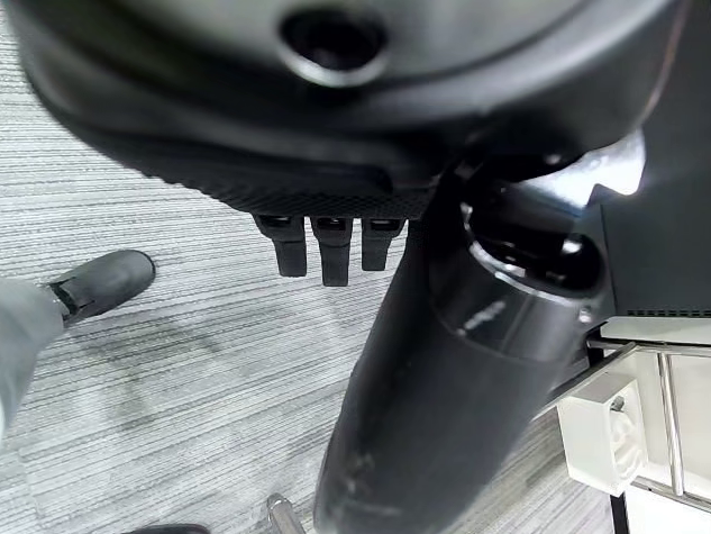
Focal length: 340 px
Operator: Please tell me the depth of the spot at pixel column 164, row 260 as seen from the camera.
[A] 52.9 cm [B] 12.2 cm [C] 25.3 cm [D] 110.2 cm
Robot: A
Operator: Tell which is farther away: the spot at pixel column 176, row 234 or the spot at pixel column 198, row 36.
[A] the spot at pixel column 198, row 36 [B] the spot at pixel column 176, row 234
Robot: B
Operator: Which of the two, the spot at pixel column 181, row 180 or the spot at pixel column 103, row 409, is further from the camera?
[A] the spot at pixel column 103, row 409 [B] the spot at pixel column 181, row 180
Robot: A
Operator: Tell me how far into the scene the spot at pixel column 110, row 503 sits, measured from the camera.
[A] 137.0 cm [B] 81.9 cm [C] 29.3 cm [D] 49.0 cm
Robot: D
